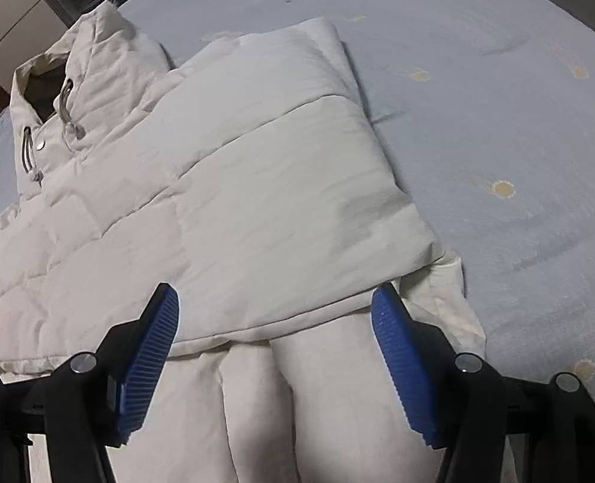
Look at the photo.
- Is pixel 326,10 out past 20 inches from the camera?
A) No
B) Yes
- A
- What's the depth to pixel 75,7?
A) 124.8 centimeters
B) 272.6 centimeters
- A
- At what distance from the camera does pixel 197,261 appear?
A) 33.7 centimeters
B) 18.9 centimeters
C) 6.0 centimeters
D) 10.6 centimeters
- B
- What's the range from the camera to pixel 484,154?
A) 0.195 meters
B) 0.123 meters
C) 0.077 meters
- A
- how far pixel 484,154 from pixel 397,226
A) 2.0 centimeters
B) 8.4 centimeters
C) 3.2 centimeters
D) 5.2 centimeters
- B
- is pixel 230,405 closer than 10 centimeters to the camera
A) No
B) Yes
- A
